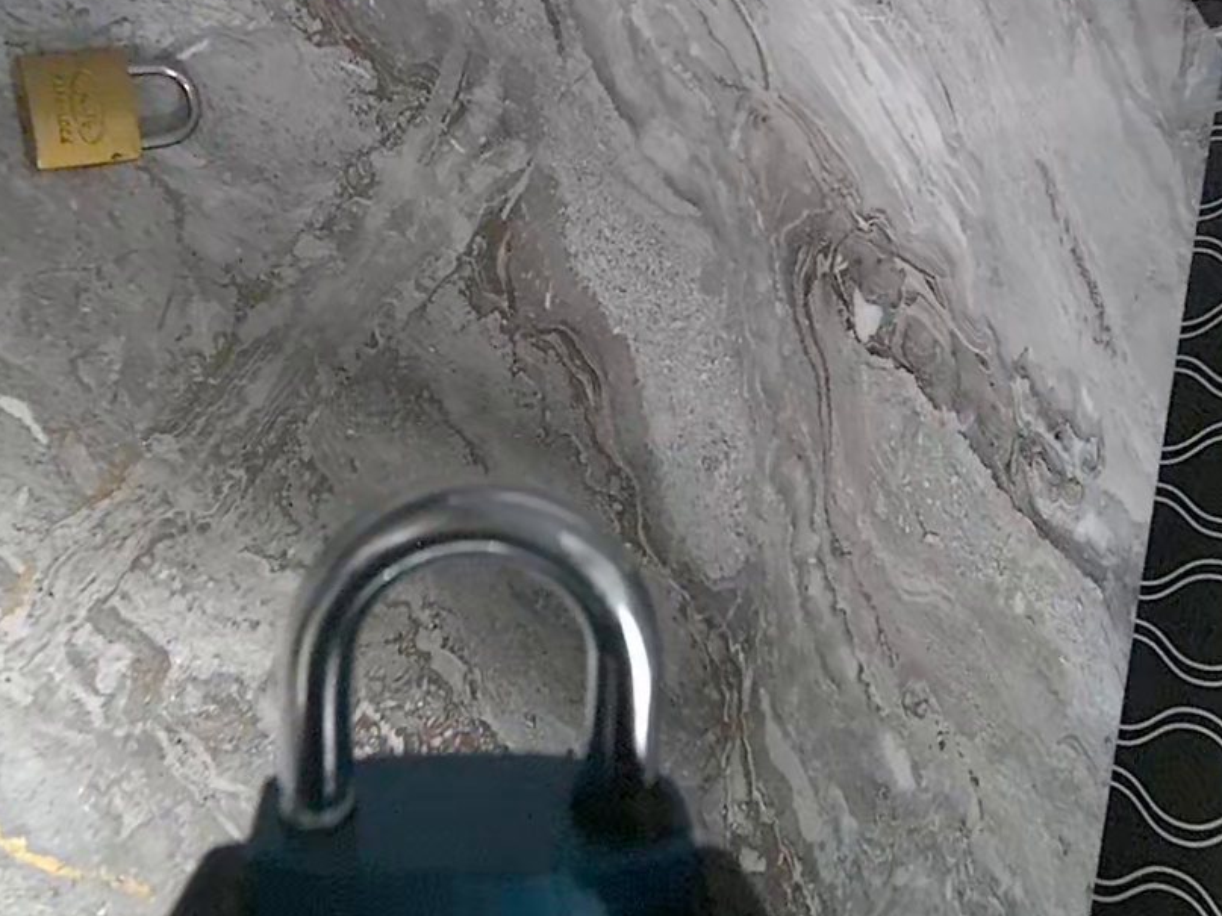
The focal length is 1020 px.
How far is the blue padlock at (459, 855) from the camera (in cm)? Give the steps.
Real size ≈ 3.6 cm
Edges: (250, 866), (693, 843)
Size in pixels = √((693 - 250)² + (866 - 843)²) = 444 px
Distance = focal length · real size / size in pixels = 1020 · 3.6 / 444 = 8.3 cm
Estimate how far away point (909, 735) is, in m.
0.440
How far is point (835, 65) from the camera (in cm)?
41.7
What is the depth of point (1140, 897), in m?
0.559
